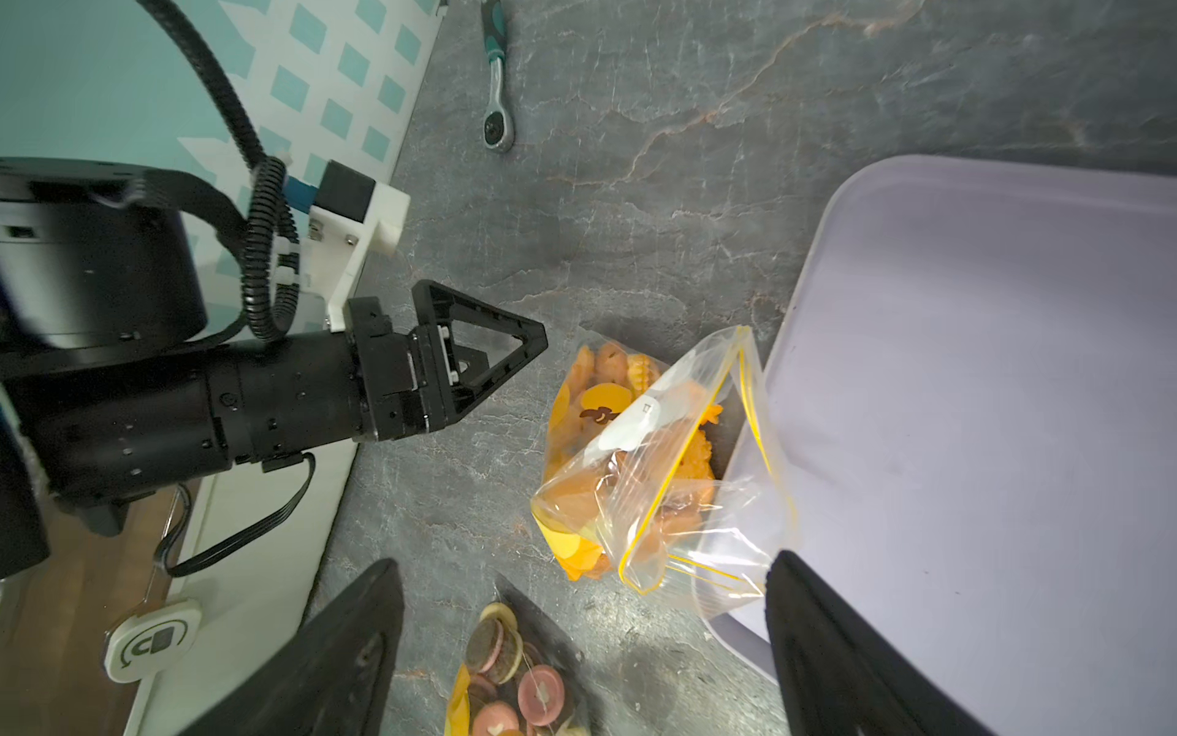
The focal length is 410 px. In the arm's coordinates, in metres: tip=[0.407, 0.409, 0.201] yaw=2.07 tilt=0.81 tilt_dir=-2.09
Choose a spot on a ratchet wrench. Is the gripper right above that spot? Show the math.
Ratchet wrench: at (495, 95)
Going straight down, the gripper lands at: (725, 501)
Gap right in the picture ~ -0.178 m
Gap up in the picture ~ 0.321 m
Picture right, in the arm's axes = (cos(yaw), sin(yaw)) = (cos(2.07), sin(2.07)) = (-0.479, 0.878)
Picture up, in the arm's axes = (-sin(yaw), cos(yaw)) = (-0.878, -0.479)
Move = gap right * picture right + gap up * picture up = -0.178 * (-0.479, 0.878) + 0.321 * (-0.878, -0.479) = (-0.197, -0.310) m
Goal = tip + move = (0.407, 0.409) + (-0.197, -0.310) = (0.210, 0.099) m
Length of the move = sqrt((-0.197)**2 + (-0.310)**2) = 0.367 m
Lined up (within 0.02 m)? 0.367 >= 0.02, so no
